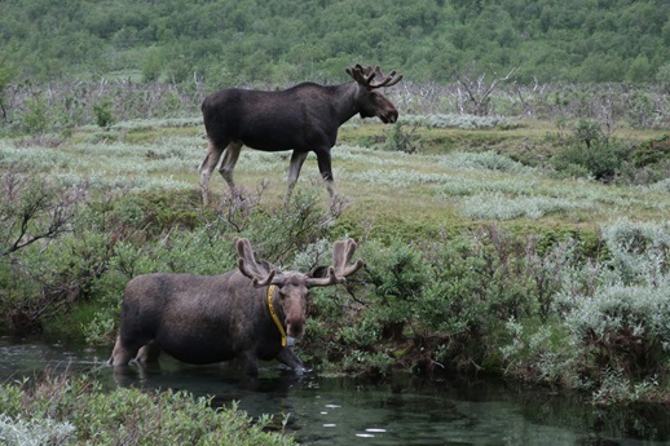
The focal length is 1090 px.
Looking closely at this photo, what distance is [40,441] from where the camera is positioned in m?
7.50

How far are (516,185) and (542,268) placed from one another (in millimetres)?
8435

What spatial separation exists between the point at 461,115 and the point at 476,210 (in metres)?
29.1

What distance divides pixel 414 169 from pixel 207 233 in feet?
35.8

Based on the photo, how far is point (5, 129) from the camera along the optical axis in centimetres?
4480

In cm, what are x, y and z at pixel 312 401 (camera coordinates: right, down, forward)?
(-27, 211, 1292)

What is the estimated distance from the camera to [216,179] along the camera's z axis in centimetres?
2405

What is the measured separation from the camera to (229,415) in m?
8.84

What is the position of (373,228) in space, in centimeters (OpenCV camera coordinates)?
(67, 9, 1910)

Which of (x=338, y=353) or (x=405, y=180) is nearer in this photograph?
(x=338, y=353)

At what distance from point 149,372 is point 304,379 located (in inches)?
78.8

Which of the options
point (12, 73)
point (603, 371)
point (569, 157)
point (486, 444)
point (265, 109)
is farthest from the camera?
point (12, 73)

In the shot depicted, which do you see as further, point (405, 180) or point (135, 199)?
point (405, 180)

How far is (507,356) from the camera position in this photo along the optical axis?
47.7 feet

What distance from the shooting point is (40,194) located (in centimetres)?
1813

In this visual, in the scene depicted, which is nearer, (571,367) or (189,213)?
(571,367)

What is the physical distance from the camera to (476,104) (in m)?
53.9

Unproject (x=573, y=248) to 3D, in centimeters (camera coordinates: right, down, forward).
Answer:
(370, 40, 1682)

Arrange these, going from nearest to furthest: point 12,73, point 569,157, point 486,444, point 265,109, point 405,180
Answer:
point 486,444 → point 265,109 → point 405,180 → point 569,157 → point 12,73

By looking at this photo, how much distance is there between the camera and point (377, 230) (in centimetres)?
1917

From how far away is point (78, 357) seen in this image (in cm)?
1495

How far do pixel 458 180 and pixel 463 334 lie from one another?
10.3 m

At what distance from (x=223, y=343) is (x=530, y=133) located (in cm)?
2892
